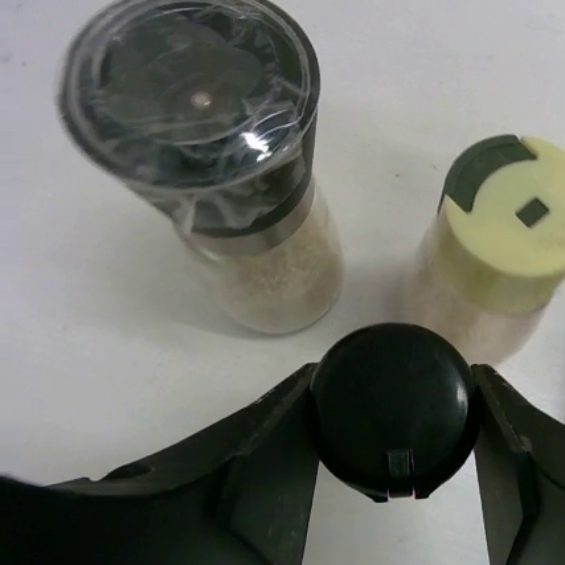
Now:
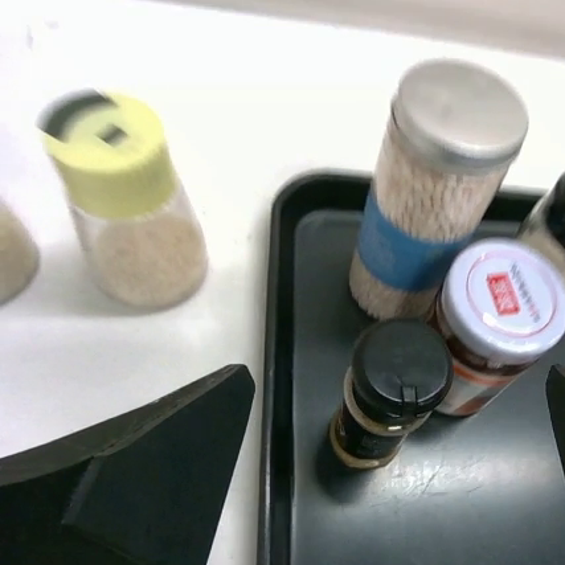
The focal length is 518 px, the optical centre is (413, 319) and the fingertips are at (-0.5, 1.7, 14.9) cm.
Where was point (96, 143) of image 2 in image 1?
[511, 222]
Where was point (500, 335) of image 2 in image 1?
out of view
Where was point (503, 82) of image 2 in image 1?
out of view
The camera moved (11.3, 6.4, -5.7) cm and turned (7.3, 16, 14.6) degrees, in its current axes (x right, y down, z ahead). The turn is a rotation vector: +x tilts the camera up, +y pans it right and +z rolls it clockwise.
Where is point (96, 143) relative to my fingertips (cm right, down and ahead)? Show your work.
In image 1: (511, 222)
Lens distortion: small
Corrected for the turn = (511, 222) rotated by (-7.3, -16, -14.6) degrees = (347, 287)
Shift in x = 347 - 96 = 251 px
Pixels from centre = 347 - 413 = -66 px
Depth = (focal length * move right - pixels from centre * move ahead) / shift = (518 * 11.3 - (-66) * (-5.7)) / 251 = (5853.4 - 376.2) / 251 = 5477.2 / 251 = 21.8 cm
Right of the camera ~ -13.5 cm
Down from the camera ~ -7.5 cm
Offset = (right, down, depth) - fingertips = (-13.5, -7.5, 21.8) - (-0.5, 1.7, 14.9) = (-13.0, -9.2, 6.9) cm
Would the fingertips close on that exact spot? no
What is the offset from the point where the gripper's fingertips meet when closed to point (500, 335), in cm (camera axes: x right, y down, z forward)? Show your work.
In image 1: out of view, so can't triangulate
Depth by eye ~ 23.0 cm
Right of the camera = (x - centre x) * depth / focal length = (500 - 413) * 23.0 / 518 = 3.9 cm
Down from the camera = (y - centre y) * depth / focal length = (335 - 319) * 23.0 / 518 = 0.7 cm
Offset = (right, down, depth) - fingertips = (3.9, 0.7, 23.0) - (-0.5, 1.7, 14.9) = (4.4, -1.0, 8.1) cm
Would the fingertips close on that exact spot? no
